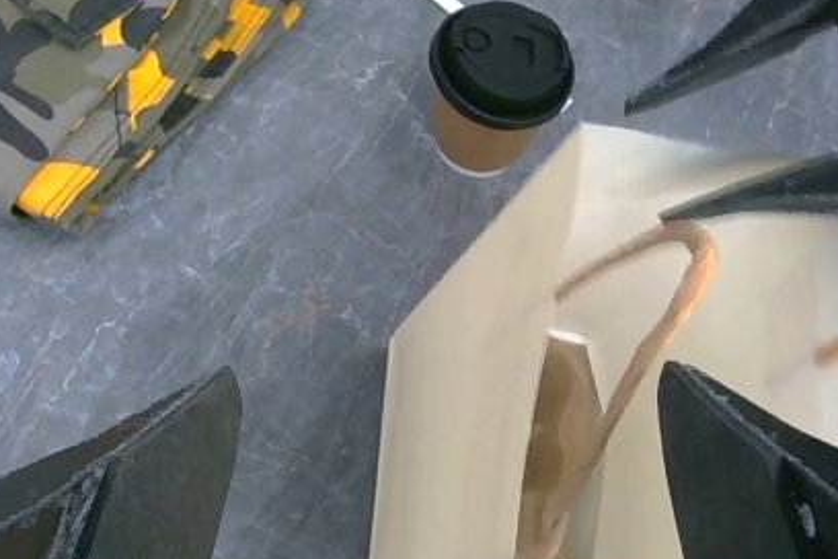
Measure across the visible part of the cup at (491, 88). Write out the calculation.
Physical size ≈ 8.2 cm
Edge pixels: (436, 92), (571, 84)
Size in pixels = √((571 − 436)² + (92 − 84)²) = 135 px
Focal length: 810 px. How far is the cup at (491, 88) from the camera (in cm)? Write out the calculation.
Depth = focal length × physical size / size in pixels = 810 × 8.2 / 135 = 49.2 cm
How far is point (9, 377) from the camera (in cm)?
46.9
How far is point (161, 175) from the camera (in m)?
0.53
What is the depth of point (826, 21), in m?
0.25
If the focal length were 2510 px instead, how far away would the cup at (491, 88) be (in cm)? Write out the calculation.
Depth = focal length × physical size / size in pixels = 2510 × 8.2 / 135 = 152.5 cm
